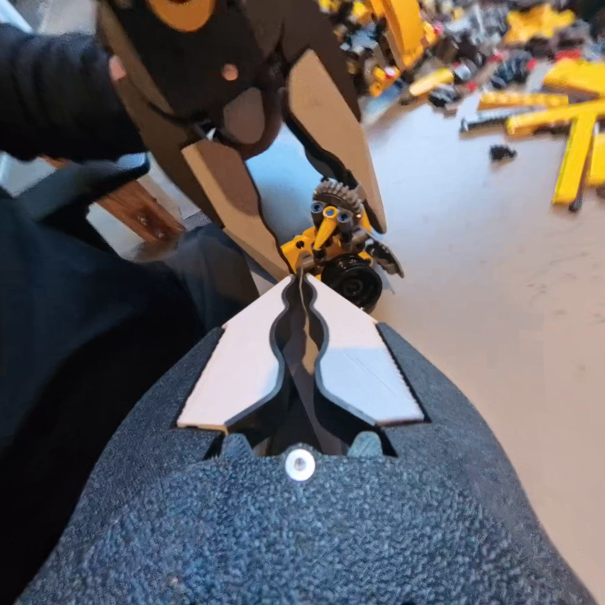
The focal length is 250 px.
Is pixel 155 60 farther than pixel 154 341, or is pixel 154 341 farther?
pixel 154 341

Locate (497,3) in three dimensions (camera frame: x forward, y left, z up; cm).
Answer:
(25.0, -19.1, 29.4)

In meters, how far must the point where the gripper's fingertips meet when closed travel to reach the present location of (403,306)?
0.07

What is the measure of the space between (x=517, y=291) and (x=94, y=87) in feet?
1.09

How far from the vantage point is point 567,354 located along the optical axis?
0.13 m

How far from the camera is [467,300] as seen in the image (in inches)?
6.00

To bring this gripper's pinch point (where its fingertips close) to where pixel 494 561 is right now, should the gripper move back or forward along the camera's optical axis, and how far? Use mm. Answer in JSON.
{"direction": "back", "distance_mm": 113}

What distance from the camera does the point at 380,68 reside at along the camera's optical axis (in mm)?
214

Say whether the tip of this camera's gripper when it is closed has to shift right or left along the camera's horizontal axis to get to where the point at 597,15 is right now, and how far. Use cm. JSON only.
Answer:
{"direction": "right", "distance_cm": 24.5}

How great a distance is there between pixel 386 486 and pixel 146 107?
0.16 m

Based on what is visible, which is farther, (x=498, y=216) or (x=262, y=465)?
(x=498, y=216)

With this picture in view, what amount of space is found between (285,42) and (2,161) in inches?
118.61

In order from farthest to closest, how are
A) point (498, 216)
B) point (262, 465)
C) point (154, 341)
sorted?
point (154, 341)
point (498, 216)
point (262, 465)

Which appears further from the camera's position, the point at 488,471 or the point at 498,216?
the point at 498,216

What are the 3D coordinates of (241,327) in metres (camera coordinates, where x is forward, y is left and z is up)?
(0.095, 0.023, -0.009)

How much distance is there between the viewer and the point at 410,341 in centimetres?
15.0

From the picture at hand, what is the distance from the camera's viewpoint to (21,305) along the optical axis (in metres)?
0.15

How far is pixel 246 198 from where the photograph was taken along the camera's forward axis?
136 mm

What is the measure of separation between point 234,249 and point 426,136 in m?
0.23

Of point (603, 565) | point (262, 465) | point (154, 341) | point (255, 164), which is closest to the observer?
point (262, 465)

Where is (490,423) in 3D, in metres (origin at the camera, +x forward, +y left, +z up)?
(0.126, -0.094, -0.060)

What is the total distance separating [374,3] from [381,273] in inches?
8.20

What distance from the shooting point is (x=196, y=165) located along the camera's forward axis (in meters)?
0.13

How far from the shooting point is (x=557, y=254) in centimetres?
15.2

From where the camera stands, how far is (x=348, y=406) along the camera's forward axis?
6.7 centimetres

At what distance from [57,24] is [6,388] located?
190.52 inches

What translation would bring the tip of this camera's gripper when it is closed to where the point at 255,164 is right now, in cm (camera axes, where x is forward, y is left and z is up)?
(9.1, 4.5, 11.8)
